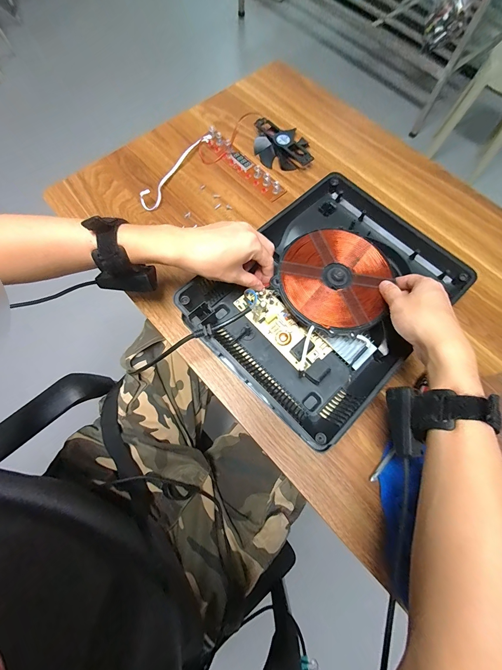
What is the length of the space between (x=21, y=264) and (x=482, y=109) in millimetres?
2186

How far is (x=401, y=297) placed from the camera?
1.080 ft

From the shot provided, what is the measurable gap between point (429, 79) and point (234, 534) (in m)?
2.176

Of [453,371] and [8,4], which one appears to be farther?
[8,4]

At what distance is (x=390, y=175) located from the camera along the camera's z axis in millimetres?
537

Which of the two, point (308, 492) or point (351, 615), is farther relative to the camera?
point (351, 615)

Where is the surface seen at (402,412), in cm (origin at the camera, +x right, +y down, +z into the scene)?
(15.9, 8.1, 30.0)

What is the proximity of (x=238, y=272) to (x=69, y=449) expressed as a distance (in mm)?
395

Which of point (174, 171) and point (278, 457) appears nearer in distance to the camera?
point (278, 457)

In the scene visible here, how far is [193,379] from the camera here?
493 millimetres

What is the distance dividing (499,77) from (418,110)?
432 mm

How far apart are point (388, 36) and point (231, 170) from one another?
1.794 m

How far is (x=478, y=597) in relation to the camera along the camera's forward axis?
0.180 meters

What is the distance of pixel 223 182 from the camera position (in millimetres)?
525

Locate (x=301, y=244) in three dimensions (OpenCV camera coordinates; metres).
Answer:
(0.072, -0.128, 0.405)

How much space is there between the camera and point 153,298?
1.459ft

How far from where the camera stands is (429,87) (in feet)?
4.975

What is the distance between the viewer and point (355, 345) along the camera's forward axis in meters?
0.385

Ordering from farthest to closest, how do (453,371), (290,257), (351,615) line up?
(351,615) > (290,257) > (453,371)

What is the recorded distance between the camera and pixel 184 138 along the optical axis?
0.572 meters

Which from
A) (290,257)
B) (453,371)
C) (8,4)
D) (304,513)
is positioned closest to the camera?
(453,371)

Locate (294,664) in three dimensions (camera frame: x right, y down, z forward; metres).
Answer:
(0.060, 0.448, 0.390)

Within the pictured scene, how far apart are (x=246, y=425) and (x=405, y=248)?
36.6 centimetres
